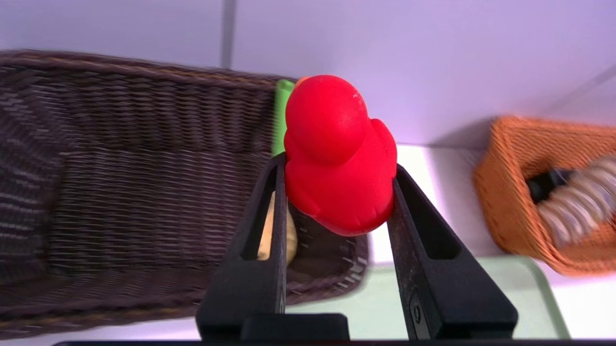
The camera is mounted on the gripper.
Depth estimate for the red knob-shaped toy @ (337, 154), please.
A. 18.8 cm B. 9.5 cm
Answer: B. 9.5 cm
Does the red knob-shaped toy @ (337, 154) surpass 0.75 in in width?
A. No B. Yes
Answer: B. Yes
